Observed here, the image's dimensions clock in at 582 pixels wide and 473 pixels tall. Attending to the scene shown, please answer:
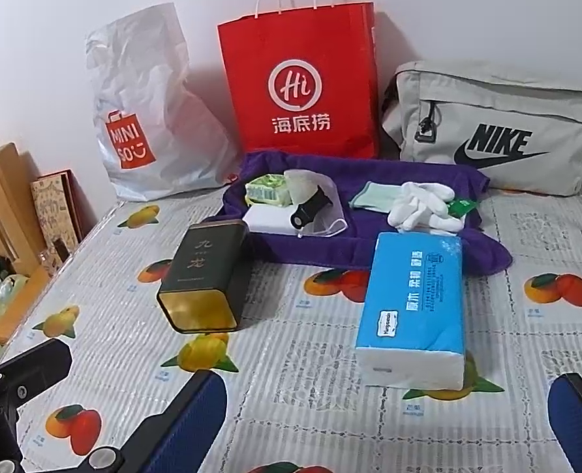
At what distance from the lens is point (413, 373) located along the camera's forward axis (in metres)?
0.31

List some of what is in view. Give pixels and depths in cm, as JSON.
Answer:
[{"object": "dark tea tin", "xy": [206, 275], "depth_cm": 40.4}, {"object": "purple cloth", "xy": [314, 246], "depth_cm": 46.7}, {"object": "blue tissue pack", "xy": [416, 309], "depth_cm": 31.6}, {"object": "green wipes packet", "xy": [268, 190], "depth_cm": 54.0}]

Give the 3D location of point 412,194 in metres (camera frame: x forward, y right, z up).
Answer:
(0.483, 0.150, 0.053)

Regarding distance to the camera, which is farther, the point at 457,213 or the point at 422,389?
the point at 457,213

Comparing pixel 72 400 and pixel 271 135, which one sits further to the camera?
pixel 271 135

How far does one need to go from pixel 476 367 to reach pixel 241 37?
1.835 feet

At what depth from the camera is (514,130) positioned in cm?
50.1

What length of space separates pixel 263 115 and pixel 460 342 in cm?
49.0

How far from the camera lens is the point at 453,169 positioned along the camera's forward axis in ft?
1.81

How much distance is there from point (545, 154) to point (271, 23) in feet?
1.50

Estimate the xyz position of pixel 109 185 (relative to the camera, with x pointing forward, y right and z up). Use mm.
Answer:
(948, -468, 131)

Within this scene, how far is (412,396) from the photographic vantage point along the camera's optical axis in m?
0.31

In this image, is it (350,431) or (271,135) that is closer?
(350,431)

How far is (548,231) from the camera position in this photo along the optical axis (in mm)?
450

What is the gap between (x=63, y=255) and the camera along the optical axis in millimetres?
865

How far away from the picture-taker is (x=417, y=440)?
27.7 centimetres

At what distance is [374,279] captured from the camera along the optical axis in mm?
363

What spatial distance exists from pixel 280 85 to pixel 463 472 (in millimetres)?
569
